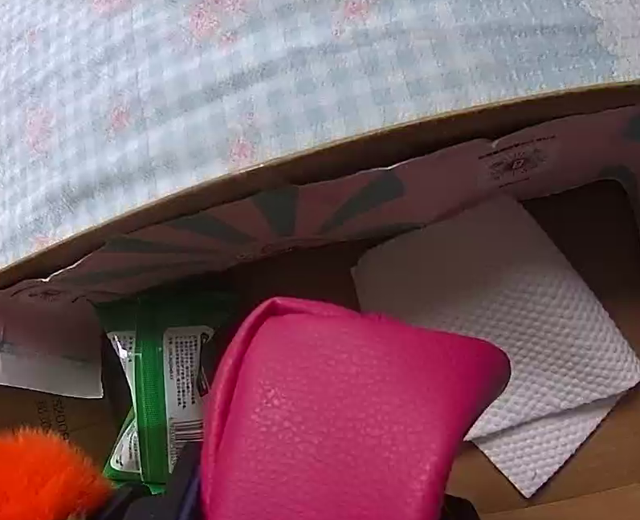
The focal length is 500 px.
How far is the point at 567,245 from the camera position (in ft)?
0.62

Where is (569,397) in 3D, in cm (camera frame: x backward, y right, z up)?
(-18.3, 10.6, -5.4)

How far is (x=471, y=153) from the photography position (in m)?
0.14

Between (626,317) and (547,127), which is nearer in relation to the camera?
(547,127)

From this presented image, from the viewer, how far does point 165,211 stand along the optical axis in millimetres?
161

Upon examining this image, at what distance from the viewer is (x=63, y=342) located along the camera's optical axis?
0.25 m

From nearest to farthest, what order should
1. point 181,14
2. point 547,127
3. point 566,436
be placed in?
point 547,127 → point 566,436 → point 181,14

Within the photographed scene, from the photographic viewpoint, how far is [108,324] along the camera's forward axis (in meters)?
0.23

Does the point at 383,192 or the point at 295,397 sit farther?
the point at 383,192

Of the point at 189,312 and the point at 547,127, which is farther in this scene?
the point at 189,312

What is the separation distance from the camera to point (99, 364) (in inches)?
10.33

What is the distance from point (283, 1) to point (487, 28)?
0.366 ft

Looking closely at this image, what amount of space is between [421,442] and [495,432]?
134 millimetres

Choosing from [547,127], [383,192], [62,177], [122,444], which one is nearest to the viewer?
[547,127]

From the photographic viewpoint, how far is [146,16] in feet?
0.94

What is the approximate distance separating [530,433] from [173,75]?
27.2 centimetres

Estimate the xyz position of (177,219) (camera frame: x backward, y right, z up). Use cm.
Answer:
(-16.6, -4.9, 1.5)

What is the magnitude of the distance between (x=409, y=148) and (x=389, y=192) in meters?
0.03

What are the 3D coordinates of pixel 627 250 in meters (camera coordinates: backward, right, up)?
(-0.180, 0.130, 0.008)

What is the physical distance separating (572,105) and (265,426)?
0.369ft

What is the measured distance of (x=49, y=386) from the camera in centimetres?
23.0

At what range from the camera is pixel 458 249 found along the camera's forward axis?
197 millimetres

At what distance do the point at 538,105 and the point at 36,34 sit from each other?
15.44 inches
